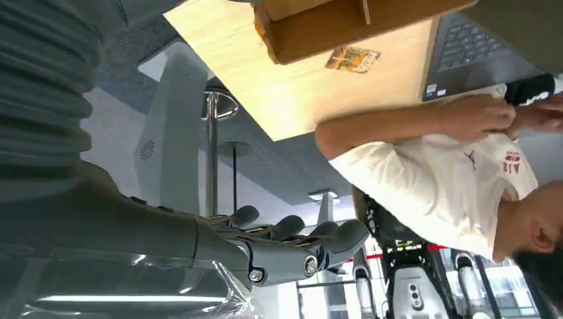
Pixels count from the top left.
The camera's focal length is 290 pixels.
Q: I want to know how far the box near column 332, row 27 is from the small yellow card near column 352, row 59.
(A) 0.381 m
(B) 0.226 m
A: B
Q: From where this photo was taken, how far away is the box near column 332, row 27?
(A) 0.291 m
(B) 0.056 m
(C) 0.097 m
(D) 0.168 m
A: A
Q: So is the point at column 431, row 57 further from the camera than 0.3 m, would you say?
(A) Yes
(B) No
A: A
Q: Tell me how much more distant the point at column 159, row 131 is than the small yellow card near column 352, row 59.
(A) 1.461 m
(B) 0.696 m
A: B
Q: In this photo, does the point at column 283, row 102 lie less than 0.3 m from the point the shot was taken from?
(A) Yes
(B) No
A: B
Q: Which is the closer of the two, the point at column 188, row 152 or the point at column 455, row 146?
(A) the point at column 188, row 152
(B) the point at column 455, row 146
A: B
